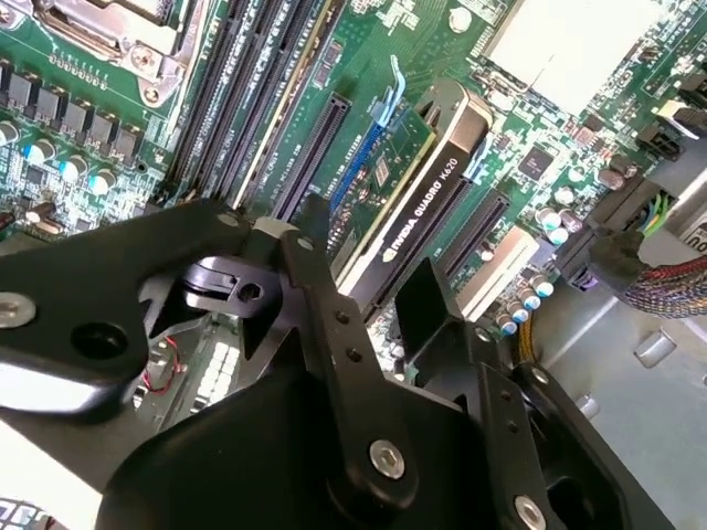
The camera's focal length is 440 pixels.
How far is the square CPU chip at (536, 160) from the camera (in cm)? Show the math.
True size ≈ 1.2 cm
Endpoints: (527, 174), (544, 151)
Apparent size = √((544 - 527)² + (174 - 151)²) = 29 px
Depth = focal length · true size / apparent size = 440 · 1.2 / 29 = 18.2 cm
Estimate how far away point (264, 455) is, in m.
0.063
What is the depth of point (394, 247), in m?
0.138
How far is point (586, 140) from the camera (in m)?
0.183
